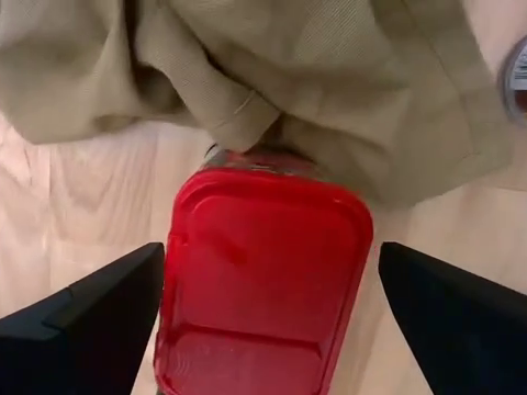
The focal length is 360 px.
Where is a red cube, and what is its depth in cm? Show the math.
Position in the image: (262, 279)
Endpoints: (165, 266), (358, 287)
Size in the image = sqrt((358 - 165)^2 + (287 - 266)^2) = 194 px
Real size: about 4.5 cm
Depth = focal length * real size / size in the image = 360 * 4.5 / 194 = 8.4 cm
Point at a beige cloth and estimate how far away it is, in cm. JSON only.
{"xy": [213, 66], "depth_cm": 10.6}
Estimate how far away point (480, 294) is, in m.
0.071
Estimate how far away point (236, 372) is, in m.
0.085
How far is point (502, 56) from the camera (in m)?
0.145
